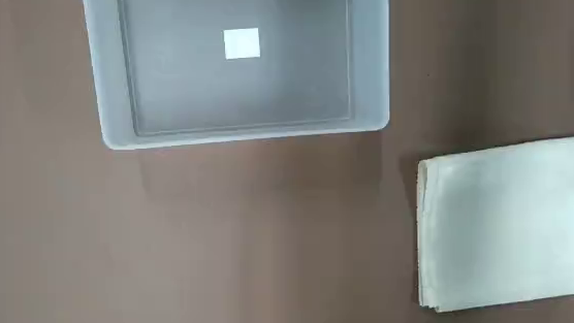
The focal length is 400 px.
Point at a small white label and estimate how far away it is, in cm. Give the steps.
Pixel: (241, 42)
Edge pixels: (225, 45), (259, 42)
Span in the image = √((259 - 225)² + (45 - 42)²) = 34 px
Physical span ≈ 4.5 cm
Distance from the camera = focal length · physical span / span in the image = 400 · 4.5 / 34 = 52.9 cm
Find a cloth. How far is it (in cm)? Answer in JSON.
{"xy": [500, 211], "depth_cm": 57.3}
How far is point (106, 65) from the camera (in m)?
0.459
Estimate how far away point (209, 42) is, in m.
0.523
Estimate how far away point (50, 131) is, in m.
0.533
